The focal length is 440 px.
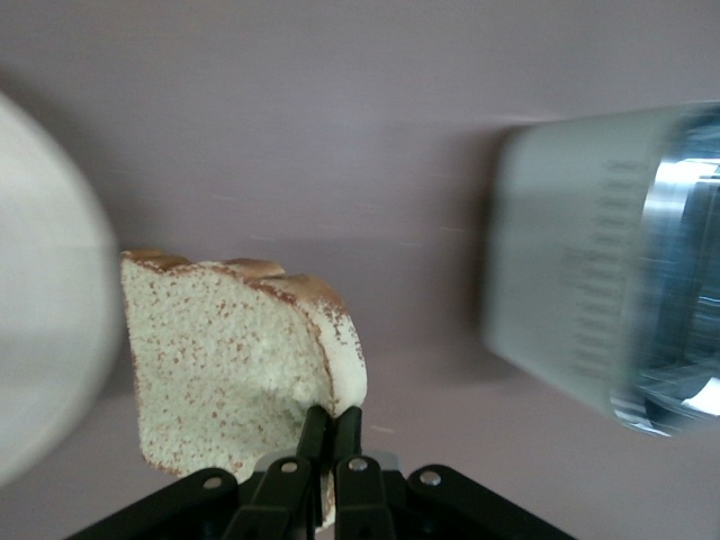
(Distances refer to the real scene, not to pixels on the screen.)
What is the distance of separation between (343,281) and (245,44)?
204 millimetres

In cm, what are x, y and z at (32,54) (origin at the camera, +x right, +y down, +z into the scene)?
(-21.0, -13.8, 27.4)

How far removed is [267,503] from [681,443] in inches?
31.93

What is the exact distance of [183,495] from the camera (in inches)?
4.09

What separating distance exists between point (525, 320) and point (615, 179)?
144mm

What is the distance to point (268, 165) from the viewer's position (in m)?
0.34

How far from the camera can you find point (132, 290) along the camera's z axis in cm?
19.4

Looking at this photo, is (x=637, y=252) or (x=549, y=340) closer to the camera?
(x=637, y=252)

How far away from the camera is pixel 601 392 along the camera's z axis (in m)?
0.32

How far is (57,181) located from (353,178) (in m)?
0.22

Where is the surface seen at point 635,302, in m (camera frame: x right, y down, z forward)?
(0.185, 0.021, 0.293)

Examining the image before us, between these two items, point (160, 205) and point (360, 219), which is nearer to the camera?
point (160, 205)

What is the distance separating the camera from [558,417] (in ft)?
1.80

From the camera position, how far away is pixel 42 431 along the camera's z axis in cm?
32.1

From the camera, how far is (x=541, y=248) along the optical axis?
0.37 m

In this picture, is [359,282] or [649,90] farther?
[649,90]

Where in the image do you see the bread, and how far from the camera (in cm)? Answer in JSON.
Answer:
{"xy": [231, 359], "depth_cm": 16.9}

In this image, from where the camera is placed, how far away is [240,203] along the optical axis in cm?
34.3
